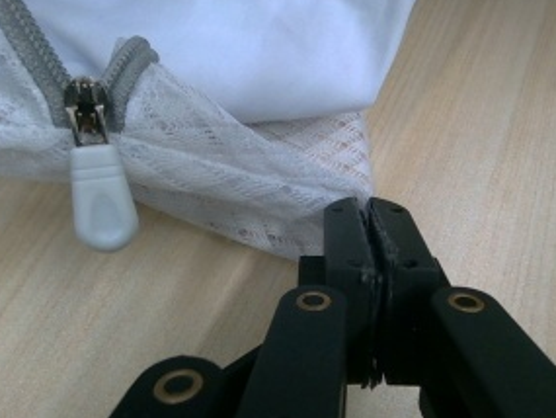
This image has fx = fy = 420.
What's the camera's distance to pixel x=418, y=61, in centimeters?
approx. 14.3 centimeters
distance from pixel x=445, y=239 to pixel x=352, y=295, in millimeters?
approx. 61 millimeters
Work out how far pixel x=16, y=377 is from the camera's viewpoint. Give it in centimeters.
approx. 10.8 centimeters
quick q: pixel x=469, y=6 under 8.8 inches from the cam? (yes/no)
yes
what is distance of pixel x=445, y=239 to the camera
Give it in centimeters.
approx. 12.2 centimeters
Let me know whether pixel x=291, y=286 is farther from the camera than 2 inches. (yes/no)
yes
